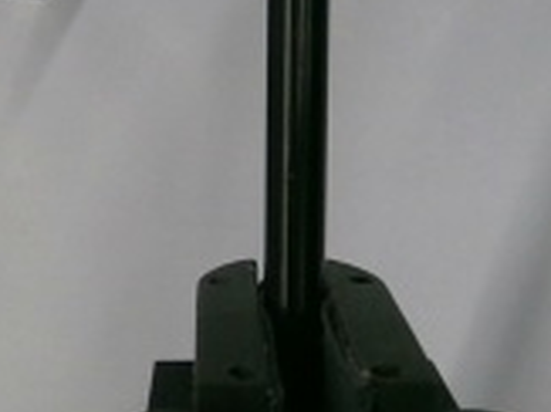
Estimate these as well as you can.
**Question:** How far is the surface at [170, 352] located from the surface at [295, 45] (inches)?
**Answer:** Roughly 5.0 in.

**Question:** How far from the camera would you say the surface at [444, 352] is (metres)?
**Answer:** I'd estimate 0.167 m.

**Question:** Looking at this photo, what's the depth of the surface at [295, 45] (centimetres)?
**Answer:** Estimated at 8.0 cm.

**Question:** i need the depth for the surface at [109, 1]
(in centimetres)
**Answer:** That's 26.4 cm.

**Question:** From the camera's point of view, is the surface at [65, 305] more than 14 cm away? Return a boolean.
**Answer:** True

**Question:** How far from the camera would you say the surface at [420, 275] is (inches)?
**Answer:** Somewhere near 7.0 in.

